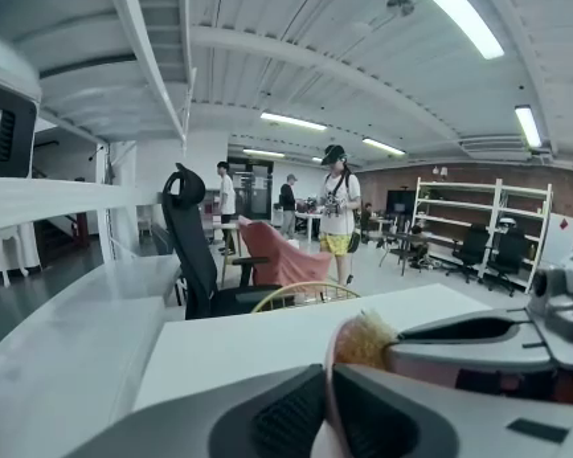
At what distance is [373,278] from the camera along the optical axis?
9.093 ft

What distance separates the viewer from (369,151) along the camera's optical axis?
523.5cm

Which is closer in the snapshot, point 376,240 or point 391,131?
point 391,131

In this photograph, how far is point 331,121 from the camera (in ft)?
13.60

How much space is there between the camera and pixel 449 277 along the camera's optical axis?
284.5 cm

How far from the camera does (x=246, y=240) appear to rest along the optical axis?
5.039 feet

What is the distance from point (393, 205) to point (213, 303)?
5.20 meters

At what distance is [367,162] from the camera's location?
18.341ft

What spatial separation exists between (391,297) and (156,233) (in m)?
1.74

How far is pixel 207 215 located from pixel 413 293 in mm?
4928

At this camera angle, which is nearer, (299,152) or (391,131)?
(391,131)

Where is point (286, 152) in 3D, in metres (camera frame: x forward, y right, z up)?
(5.587, -0.038, 2.109)

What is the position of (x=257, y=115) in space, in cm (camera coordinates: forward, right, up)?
(403.9, -64.5, 232.0)

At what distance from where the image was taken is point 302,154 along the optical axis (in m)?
5.59

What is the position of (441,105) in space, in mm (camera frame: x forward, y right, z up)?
(2477, 2330, 2146)

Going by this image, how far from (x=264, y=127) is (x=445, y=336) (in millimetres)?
5380

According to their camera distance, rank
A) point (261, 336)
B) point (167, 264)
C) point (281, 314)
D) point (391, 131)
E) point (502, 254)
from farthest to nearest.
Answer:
1. point (391, 131)
2. point (502, 254)
3. point (167, 264)
4. point (281, 314)
5. point (261, 336)

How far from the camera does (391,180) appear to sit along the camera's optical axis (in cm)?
509.6

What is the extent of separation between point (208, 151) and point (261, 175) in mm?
1533

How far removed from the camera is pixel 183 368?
24.6 cm

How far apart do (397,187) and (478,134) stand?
241.7 cm

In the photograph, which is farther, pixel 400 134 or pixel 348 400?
pixel 400 134

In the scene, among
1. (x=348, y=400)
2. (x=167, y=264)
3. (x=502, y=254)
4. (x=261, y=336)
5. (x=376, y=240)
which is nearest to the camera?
(x=348, y=400)
